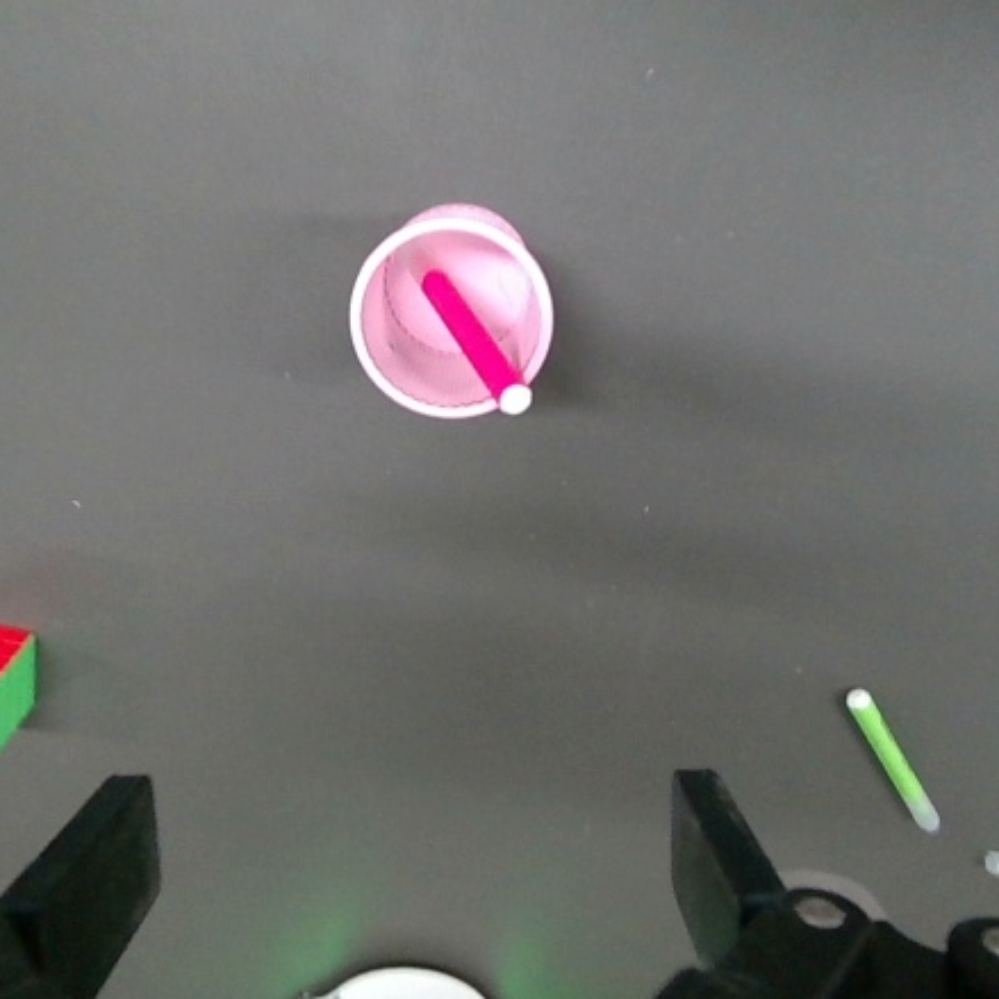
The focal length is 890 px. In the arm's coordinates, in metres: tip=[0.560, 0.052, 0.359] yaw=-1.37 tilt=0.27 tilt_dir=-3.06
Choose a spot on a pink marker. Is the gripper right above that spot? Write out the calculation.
Pink marker: at (499, 374)
Where the gripper would land: (473, 383)
Error right in the picture ≈ 0.015 m
Error up in the picture ≈ 0.031 m
Picture right, in the arm's axes = (cos(yaw), sin(yaw)) = (cos(-1.37), sin(-1.37)) = (0.199, -0.980)
Picture up, in the arm's axes = (-sin(yaw), cos(yaw)) = (0.980, 0.199)
Move = error right × picture right + error up × picture up = 0.015 × (0.199, -0.980) + 0.031 × (0.980, 0.199) = (0.033, -0.009) m
Target = tip + move = (0.560, 0.052) + (0.033, -0.009) = (0.593, 0.043) m
Distance to move = √(0.033² + (-0.009)²) = 0.034 m
Lined up (within 0.02 m)? 0.034 ≥ 0.02, so no
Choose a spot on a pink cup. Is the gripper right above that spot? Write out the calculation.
Pink cup: at (428, 362)
Where the gripper would land: (473, 383)
Error right in the picture ≈ -0.022 m
Error up in the picture ≈ 0.020 m
Picture right, in the arm's axes = (cos(yaw), sin(yaw)) = (cos(-1.37), sin(-1.37)) = (0.199, -0.980)
Picture up, in the arm's axes = (-sin(yaw), cos(yaw)) = (0.980, 0.199)
Move = error right × picture right + error up × picture up = -0.022 × (0.199, -0.980) + 0.020 × (0.980, 0.199) = (0.015, 0.026) m
Target = tip + move = (0.560, 0.052) + (0.015, 0.026) = (0.575, 0.078) m
Distance to move = √(0.015² + 0.026²) = 0.030 m
Lined up (within 0.02 m)? 0.030 ≥ 0.02, so no
